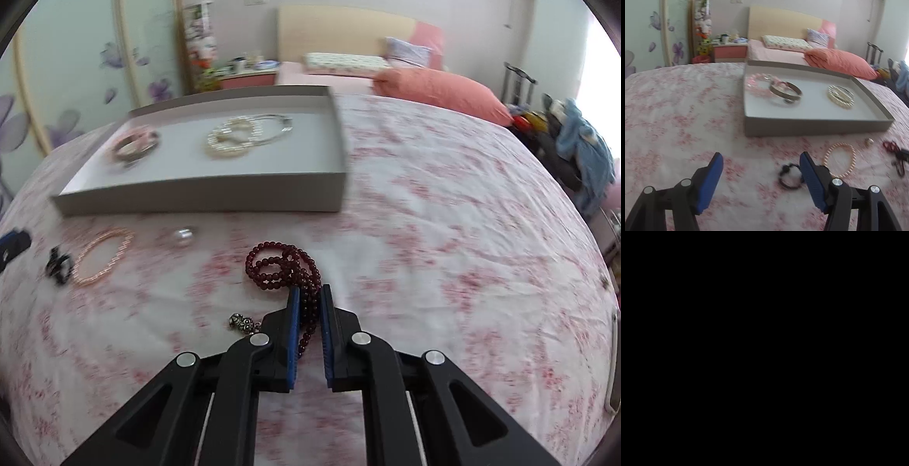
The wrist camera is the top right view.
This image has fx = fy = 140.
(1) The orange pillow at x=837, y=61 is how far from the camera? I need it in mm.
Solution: About 1094 mm.
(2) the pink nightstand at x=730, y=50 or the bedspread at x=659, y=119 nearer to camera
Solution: Looks like the bedspread.
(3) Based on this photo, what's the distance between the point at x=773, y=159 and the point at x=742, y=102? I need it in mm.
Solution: I'd say 122 mm.
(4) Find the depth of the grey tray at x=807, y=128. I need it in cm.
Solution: I'd estimate 18.8 cm.
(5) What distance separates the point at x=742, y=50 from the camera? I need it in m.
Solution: The depth is 1.753 m.
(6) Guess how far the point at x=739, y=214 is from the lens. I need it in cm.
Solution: I'd estimate 11.0 cm.
